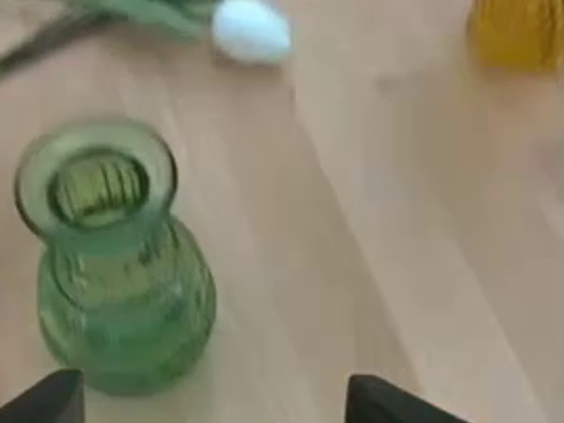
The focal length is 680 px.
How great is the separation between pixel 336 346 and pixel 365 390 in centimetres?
22.4

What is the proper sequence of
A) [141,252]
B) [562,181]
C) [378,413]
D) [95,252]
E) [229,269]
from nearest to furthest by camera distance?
[378,413], [95,252], [141,252], [229,269], [562,181]

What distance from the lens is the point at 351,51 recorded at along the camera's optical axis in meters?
0.42

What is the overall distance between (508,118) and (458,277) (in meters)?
0.11

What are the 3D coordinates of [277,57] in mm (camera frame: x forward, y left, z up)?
(406, 5, 88)

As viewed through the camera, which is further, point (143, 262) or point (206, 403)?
point (206, 403)

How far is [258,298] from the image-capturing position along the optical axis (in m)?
0.33

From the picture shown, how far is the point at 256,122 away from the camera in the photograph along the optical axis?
1.277 ft

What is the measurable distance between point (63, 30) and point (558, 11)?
273 mm

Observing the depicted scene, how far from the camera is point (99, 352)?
0.24 metres

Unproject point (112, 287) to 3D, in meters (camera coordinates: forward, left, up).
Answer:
(0.228, 0.059, -0.026)

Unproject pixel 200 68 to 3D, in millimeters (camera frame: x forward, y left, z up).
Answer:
(409, 50, 84)

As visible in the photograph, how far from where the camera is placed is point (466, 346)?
0.33 meters

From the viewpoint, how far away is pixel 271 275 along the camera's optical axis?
0.34 metres

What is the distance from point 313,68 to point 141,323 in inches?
8.76

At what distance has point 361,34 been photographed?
0.43m

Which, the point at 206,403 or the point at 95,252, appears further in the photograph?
the point at 206,403

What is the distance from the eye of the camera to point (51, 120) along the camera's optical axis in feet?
1.25

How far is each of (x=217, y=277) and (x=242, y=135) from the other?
0.295 feet

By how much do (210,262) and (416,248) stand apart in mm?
102

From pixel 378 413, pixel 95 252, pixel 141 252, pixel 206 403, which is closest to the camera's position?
pixel 378 413

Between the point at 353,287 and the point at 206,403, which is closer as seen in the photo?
the point at 206,403

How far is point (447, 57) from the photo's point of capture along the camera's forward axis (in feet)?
1.39
